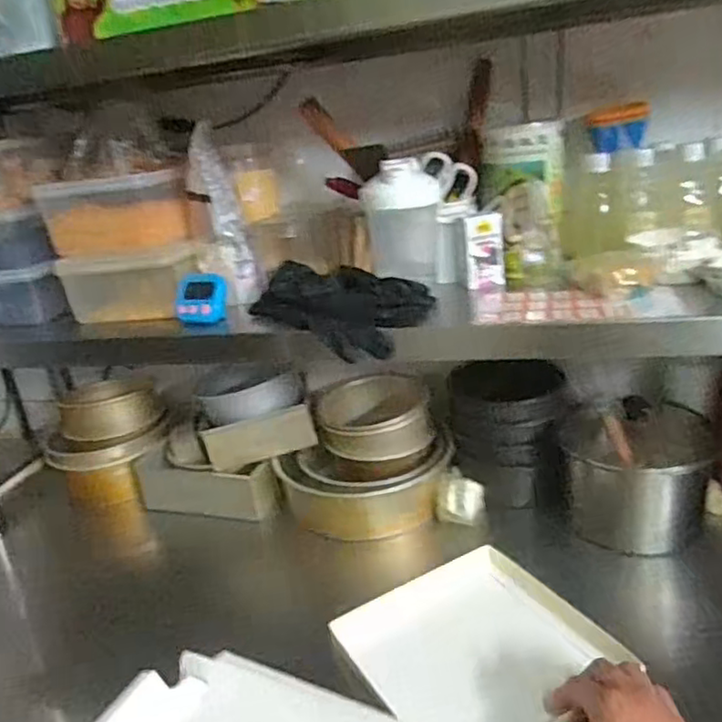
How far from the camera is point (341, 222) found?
2.773ft

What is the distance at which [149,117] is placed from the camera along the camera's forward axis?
0.91 metres

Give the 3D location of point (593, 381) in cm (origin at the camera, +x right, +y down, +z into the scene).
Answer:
(33.1, 2.9, 93.3)

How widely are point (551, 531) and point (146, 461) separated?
60.7 centimetres

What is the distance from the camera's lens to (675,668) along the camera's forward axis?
0.85m

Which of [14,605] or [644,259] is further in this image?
[14,605]

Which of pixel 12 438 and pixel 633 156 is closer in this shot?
pixel 633 156

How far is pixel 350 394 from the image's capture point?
949mm

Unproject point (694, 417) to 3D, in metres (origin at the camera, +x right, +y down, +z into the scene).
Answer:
(0.429, 0.072, 0.848)

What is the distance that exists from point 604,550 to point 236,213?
651 millimetres

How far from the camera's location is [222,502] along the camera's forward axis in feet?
3.29

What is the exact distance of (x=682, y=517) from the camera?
815mm

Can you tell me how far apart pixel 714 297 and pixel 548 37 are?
38.7cm

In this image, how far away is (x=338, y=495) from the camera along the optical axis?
903 millimetres

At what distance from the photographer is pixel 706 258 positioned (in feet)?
2.29

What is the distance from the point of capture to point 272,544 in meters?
0.97

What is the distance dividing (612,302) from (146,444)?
72.2 cm

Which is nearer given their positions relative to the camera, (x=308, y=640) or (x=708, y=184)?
(x=708, y=184)

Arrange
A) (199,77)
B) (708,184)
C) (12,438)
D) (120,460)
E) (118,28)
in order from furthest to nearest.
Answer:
(12,438) → (120,460) → (199,77) → (708,184) → (118,28)

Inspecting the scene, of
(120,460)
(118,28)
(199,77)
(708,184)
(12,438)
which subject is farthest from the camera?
(12,438)

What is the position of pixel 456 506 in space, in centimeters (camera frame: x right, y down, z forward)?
(12.6, 19.2, 86.6)

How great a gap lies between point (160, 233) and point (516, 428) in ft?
1.73

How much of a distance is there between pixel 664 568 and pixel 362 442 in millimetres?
420
